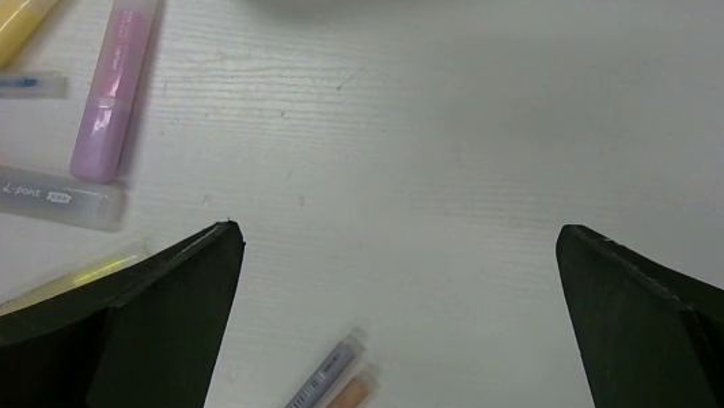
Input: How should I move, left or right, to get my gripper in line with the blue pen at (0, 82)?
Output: Going by the photo, left.
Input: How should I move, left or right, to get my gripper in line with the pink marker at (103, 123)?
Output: Going by the photo, left.
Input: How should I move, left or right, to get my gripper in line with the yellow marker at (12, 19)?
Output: Going by the photo, left.
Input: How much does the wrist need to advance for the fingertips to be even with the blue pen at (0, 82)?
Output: I'd say 14.9 cm.
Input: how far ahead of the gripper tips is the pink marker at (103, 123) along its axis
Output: 12.2 cm or so.
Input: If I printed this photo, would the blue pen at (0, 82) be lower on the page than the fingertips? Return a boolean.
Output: False.
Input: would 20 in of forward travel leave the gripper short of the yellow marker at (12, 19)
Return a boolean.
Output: False
